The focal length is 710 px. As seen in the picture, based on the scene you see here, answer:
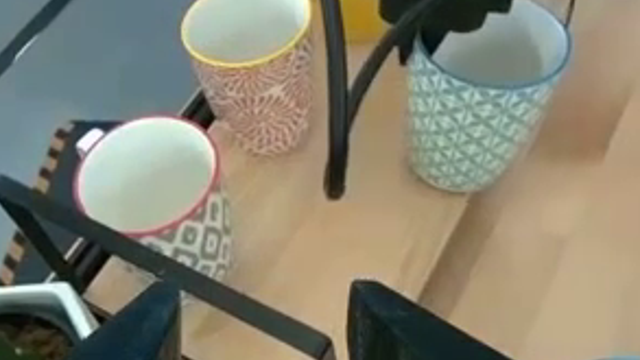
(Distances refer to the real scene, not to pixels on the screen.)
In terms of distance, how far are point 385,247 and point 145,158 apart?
0.175 metres

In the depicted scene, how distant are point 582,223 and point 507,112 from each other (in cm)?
14.4

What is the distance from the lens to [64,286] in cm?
36.9

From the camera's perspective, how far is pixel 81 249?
505mm

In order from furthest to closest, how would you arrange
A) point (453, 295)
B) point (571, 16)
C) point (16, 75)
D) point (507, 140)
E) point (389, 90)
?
point (16, 75), point (571, 16), point (389, 90), point (453, 295), point (507, 140)

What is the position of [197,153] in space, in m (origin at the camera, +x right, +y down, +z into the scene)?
(-0.073, -0.016, 0.413)

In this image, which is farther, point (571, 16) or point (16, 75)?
point (16, 75)

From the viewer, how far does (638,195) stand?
54.0 centimetres

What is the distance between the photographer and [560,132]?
579mm

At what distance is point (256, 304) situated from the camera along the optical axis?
1.014 feet

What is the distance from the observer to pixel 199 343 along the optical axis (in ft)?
1.465

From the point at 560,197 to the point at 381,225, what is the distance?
138mm

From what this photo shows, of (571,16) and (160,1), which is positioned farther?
(160,1)

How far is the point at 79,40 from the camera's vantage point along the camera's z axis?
2.103m

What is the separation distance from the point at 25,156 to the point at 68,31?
19.75 inches

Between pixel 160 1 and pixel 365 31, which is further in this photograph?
pixel 160 1

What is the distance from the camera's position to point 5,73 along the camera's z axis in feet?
6.702

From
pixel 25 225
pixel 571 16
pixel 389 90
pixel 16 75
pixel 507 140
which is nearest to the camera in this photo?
pixel 25 225

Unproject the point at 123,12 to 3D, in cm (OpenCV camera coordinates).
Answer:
(-62.1, -53.2, 216.1)

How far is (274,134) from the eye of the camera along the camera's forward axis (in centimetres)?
51.0

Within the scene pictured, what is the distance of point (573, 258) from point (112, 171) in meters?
0.316

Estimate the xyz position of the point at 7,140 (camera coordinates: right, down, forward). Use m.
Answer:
(-0.879, -0.112, 1.878)

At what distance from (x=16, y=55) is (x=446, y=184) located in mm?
1933
